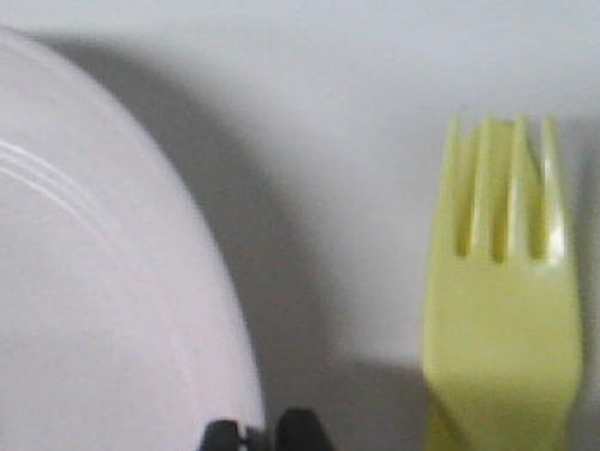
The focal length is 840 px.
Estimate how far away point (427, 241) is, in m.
0.153
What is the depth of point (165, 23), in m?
0.187
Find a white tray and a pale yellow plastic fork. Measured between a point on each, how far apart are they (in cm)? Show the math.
White tray: at (293, 14), depth ≈ 17.7 cm
Pale yellow plastic fork: at (504, 327), depth ≈ 13.7 cm
Offset across the image ≈ 7.0 cm
Depth offset = 17.7 - 13.7 = 4.0 cm
Total distance = √(offset across the image² + depth offset²) = √(7.0² + 4.0²) = 8.1 cm
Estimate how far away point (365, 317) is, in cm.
15.3
